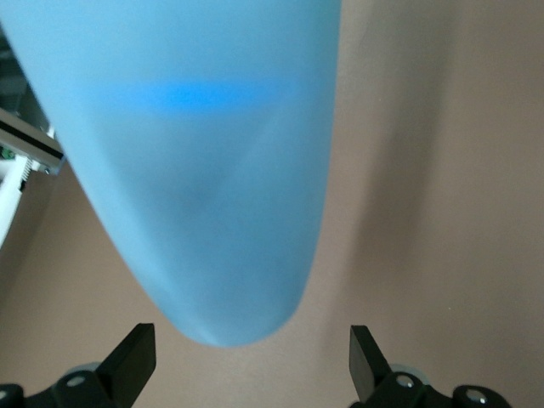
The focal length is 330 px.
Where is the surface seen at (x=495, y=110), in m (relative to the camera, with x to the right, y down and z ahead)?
(0.289, -0.128, 0.428)

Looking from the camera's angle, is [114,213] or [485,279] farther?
[485,279]

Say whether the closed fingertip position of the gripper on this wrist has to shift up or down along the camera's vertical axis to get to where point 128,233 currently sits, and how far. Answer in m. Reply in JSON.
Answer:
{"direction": "up", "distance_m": 0.043}

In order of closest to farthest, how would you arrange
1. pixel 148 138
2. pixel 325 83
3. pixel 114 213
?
pixel 148 138 < pixel 114 213 < pixel 325 83

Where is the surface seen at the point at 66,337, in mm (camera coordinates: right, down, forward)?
(-282, 177, 443)

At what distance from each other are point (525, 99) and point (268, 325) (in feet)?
1.42

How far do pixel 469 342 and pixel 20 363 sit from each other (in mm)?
570

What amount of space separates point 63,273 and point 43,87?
357mm

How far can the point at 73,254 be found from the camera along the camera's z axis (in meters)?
0.48

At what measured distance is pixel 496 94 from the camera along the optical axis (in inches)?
17.05

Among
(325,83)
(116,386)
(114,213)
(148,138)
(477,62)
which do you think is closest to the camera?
(116,386)

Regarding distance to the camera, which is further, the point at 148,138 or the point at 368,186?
the point at 368,186

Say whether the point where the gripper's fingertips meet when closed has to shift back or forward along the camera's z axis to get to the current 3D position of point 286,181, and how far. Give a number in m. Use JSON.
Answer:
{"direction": "forward", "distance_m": 0.106}

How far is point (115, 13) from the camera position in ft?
0.60

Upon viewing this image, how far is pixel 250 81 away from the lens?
0.738ft

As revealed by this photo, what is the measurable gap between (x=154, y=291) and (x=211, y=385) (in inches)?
7.22

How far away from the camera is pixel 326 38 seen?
0.843 feet

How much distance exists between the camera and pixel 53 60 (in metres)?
0.19

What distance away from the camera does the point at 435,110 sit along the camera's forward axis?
44.2 centimetres

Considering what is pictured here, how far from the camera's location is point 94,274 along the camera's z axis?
0.46 m

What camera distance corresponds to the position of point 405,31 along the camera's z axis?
0.48 meters

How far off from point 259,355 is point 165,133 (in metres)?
0.29

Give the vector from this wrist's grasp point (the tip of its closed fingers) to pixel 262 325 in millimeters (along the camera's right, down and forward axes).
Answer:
(-2, 55, 164)

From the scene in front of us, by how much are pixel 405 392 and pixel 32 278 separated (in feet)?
1.79

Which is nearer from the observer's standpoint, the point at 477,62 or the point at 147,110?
the point at 147,110

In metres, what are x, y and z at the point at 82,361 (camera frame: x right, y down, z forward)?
(-0.253, 0.203, 0.431)

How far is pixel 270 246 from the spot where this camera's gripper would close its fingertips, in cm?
12.8
